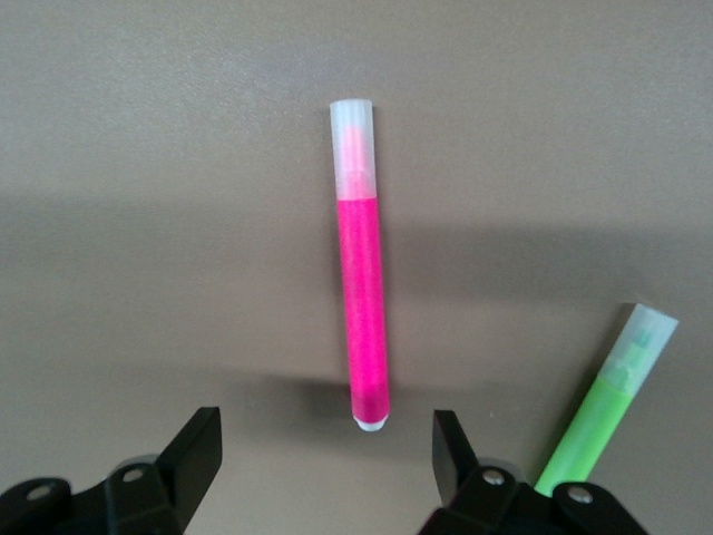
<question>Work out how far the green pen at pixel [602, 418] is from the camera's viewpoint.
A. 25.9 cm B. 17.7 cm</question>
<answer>B</answer>
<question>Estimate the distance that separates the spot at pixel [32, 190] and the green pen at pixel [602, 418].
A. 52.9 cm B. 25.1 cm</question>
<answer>B</answer>
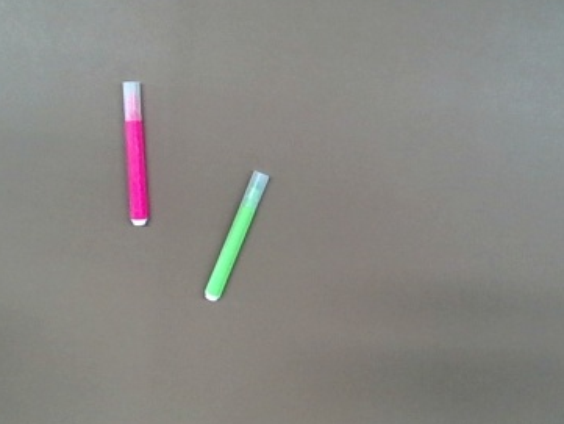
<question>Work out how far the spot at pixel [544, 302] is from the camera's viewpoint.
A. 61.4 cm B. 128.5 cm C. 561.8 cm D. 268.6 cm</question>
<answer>A</answer>
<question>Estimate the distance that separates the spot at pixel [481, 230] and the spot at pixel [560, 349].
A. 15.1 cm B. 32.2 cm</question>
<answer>A</answer>
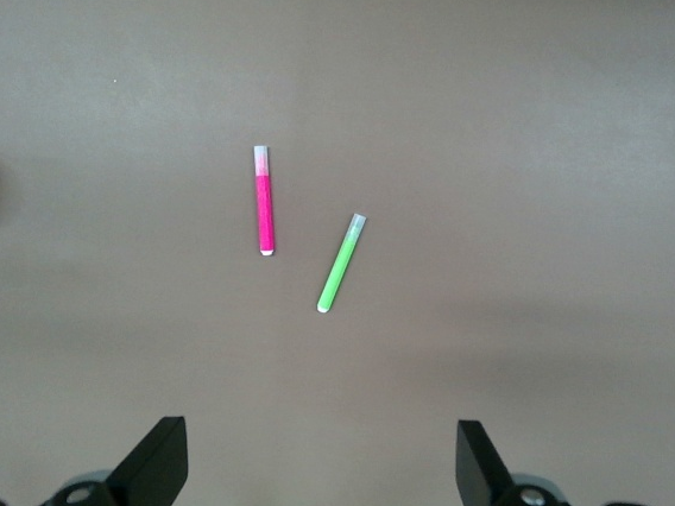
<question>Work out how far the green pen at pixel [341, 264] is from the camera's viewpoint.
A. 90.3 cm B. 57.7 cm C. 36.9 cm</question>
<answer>B</answer>
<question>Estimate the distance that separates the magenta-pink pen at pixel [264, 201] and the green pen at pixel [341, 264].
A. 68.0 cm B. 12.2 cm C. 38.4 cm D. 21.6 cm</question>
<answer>B</answer>
